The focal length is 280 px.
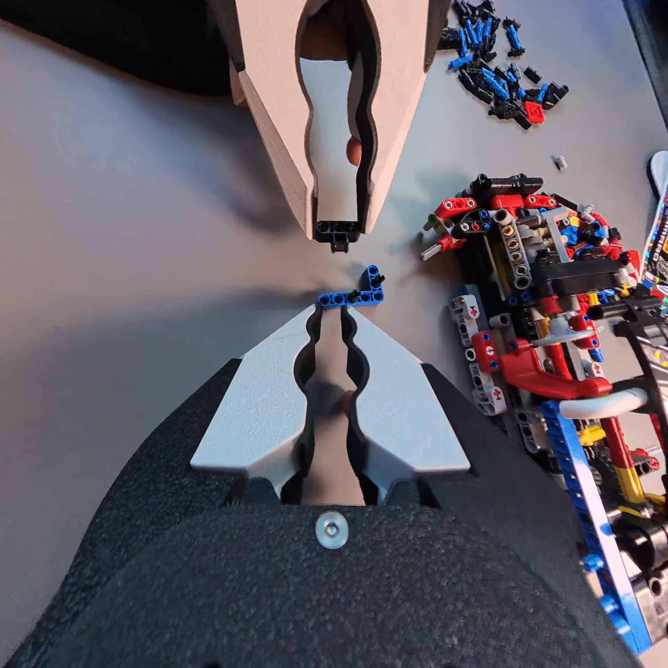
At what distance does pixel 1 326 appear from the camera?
12.4cm

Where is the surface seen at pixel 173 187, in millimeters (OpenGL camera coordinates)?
(-88, 81, -155)

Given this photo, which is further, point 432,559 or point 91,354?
point 91,354

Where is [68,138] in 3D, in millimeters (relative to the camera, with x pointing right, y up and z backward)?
(-139, 102, -146)

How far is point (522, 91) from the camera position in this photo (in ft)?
0.775

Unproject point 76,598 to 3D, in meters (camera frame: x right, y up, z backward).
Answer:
(-0.041, -0.042, -0.045)

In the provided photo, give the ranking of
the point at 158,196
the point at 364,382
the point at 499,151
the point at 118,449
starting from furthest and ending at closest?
the point at 499,151, the point at 158,196, the point at 118,449, the point at 364,382

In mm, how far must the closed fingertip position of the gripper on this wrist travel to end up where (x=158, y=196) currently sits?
112

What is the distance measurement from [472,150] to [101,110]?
0.243 metres

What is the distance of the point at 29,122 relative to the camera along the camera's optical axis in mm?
143

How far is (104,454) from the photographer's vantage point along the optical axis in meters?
0.123

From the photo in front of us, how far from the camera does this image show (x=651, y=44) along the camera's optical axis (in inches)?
12.44

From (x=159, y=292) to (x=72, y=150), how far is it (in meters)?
0.088

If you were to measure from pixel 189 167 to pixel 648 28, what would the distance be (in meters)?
0.536

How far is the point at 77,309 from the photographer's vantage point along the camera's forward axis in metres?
0.132

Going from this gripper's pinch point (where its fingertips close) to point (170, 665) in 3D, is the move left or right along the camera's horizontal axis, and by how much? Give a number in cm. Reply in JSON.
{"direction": "left", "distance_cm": 2.1}

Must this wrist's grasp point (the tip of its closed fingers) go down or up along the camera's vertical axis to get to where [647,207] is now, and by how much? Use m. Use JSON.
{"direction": "up", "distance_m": 0.099}

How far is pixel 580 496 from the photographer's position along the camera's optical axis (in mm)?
128

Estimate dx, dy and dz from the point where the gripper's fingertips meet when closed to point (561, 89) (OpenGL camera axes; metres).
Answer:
(0.199, 0.200, -0.093)

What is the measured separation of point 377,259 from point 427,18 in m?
0.101

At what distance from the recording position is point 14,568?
0.109 m

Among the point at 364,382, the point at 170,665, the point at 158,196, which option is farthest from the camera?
the point at 158,196

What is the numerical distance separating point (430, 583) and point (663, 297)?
327 mm

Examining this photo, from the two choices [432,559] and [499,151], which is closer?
[432,559]

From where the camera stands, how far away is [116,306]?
0.136m

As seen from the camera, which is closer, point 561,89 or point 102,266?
point 102,266

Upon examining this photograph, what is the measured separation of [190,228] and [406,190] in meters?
0.140
